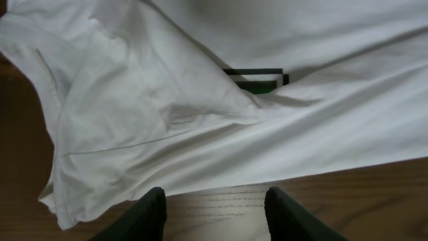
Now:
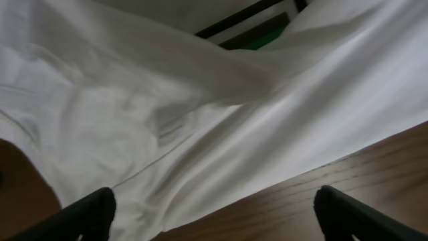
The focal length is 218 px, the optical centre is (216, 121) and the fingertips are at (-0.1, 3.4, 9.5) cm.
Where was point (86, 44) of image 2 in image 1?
[150, 44]
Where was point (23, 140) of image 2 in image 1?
[47, 84]
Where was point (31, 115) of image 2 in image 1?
[71, 70]
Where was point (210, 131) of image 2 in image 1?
[206, 133]
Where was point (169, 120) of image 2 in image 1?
[183, 114]
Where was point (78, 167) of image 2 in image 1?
[88, 123]
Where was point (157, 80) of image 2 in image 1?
[184, 86]
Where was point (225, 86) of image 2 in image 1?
[230, 107]
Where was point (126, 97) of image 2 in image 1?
[155, 87]
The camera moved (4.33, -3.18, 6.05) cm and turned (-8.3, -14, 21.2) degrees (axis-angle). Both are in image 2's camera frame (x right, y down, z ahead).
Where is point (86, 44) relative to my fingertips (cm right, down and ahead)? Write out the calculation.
In image 1: (150, 44)
Lens distortion: small
Corrected for the turn = (150, 44) rotated by (8.3, 14, -21.2) degrees = (173, 33)
Disparity in x = 173 - 86 = 87 px
Pixels from centre = 173 - 216 = -43 px
Depth = (focal length * move right - pixels from centre * move ahead) / disparity = (218 * 4.33 - (-43) * 6.05) / 87 = (943.94 - (-260.15)) / 87 = 1204.09 / 87 = 13.8 cm
Right of the camera = (x - centre x) * depth / focal length = (86 - 216) * 13.8 / 218 = -8.2 cm
Down from the camera = (y - centre y) * depth / focal length = (44 - 121) * 13.8 / 218 = -4.9 cm
From the fingertips = (right, down, depth) - fingertips = (-8.2, -4.9, 13.8) - (-0.1, 3.4, 9.5) = (-8.1, -8.3, 4.3) cm
Between the fingers? no
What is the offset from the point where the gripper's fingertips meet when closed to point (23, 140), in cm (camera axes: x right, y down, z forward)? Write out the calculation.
In image 1: (47, 84)
Lens distortion: small
Corrected for the turn = (47, 84) rotated by (8.3, 14, -21.2) degrees = (111, 106)
Disparity in x = 111 - 23 = 88 px
Pixels from centre = 111 - 216 = -105 px
Depth = (focal length * move right - pixels from centre * move ahead) / disparity = (218 * 4.33 - (-105) * 6.05) / 88 = (943.94 - (-635.25)) / 88 = 1579.19 / 88 = 17.9 cm
Right of the camera ≈ -16.0 cm
Down from the camera ≈ 1.6 cm
From the fingertips = (right, down, depth) - fingertips = (-16.0, 1.6, 17.9) - (-0.1, 3.4, 9.5) = (-15.9, -1.8, 8.4) cm
Between the fingers? no
